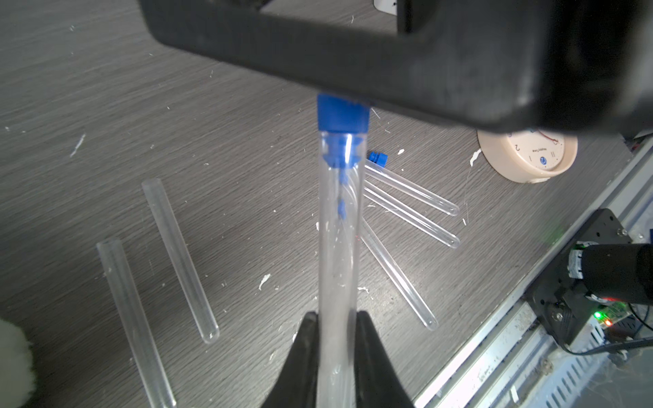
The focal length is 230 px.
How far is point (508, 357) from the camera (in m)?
0.259
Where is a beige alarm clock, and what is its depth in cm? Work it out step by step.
Location: (529, 156)
Endpoints: (485, 156), (575, 155)
Apparent span = √((575 − 485)² + (156 − 155)²) = 90 px
Real span ≈ 11.4 cm
Distance = focal length × real span / apparent span = 230 × 11.4 / 90 = 29.1 cm
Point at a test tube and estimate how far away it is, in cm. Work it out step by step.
Location: (153, 186)
Endpoints: (149, 179), (213, 342)
Apparent span = √((213 − 149)² + (342 − 179)²) = 175 px
Real span ≈ 15.5 cm
Distance = focal length × real span / apparent span = 230 × 15.5 / 175 = 20.4 cm
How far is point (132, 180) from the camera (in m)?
0.217
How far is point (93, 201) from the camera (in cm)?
20.7
